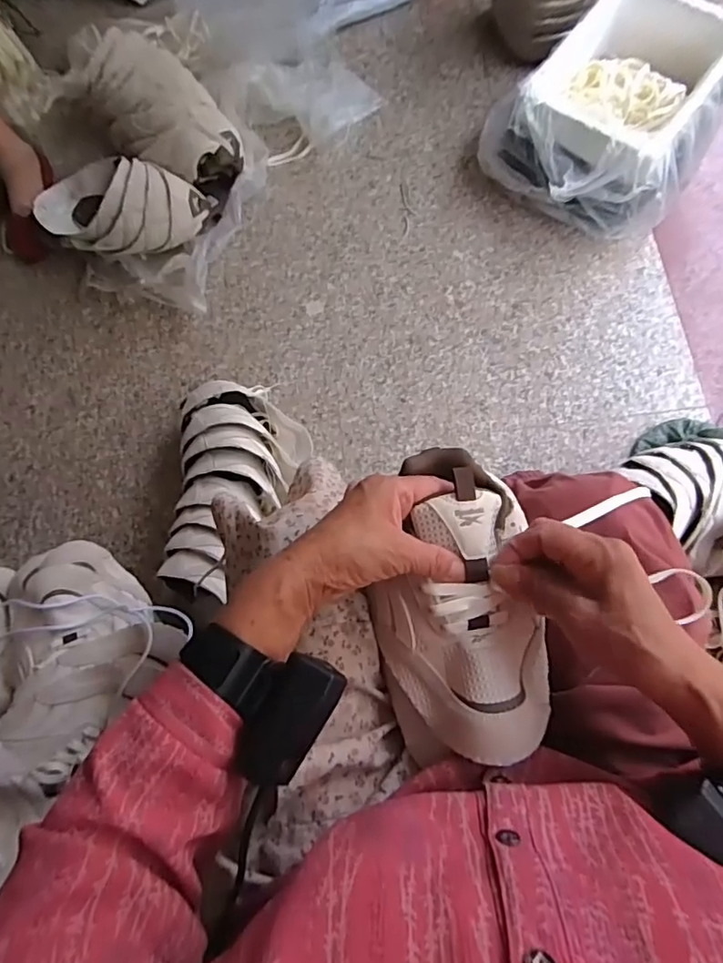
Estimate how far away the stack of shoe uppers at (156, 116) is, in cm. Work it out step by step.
Edges: (91, 54), (235, 181)
Physical size ≈ 35.0 cm
Size in the image = sqrt((235 - 91)^2 + (181 - 54)^2) = 192 px
Focal length ≈ 540 px
Distance from the camera = focal length * physical size / size in the image = 540 * 35.0 / 192 = 98.4 cm
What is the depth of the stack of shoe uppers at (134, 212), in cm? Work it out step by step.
Edges: (32, 215), (211, 201)
Physical size ≈ 31.7 cm
Size in the image = sqrt((211 - 32)^2 + (215 - 201)^2) = 180 px
Distance from the camera = focal length * physical size / size in the image = 540 * 31.7 / 180 = 95.1 cm
